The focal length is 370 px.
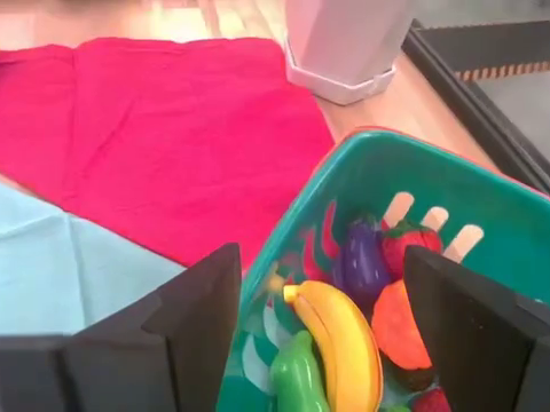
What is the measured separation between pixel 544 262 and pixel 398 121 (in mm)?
217

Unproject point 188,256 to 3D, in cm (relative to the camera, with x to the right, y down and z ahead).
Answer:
(-6.3, 3.7, 27.5)

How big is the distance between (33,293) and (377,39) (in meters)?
0.345

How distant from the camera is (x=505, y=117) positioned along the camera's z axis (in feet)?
5.983

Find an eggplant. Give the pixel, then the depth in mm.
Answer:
[362,262], 253 mm

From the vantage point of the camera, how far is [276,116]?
0.362 m

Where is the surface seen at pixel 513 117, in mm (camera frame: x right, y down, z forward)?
(1222, -454, 1830)

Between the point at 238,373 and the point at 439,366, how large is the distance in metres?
0.131

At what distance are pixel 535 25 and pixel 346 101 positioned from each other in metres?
2.908

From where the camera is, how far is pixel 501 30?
2.363 meters

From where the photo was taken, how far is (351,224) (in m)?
0.271

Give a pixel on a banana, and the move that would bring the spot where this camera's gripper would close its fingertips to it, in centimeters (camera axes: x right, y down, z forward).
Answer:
(339,332), offset (2.4, 5.8, 11.2)

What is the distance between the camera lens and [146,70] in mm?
390

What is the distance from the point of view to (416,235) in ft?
0.843

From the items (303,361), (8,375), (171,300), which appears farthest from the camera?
(303,361)

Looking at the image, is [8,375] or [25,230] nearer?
[8,375]

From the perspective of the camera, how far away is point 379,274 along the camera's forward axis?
0.828ft

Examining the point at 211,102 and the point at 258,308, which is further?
the point at 211,102

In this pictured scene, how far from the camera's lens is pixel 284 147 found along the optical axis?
0.345 meters
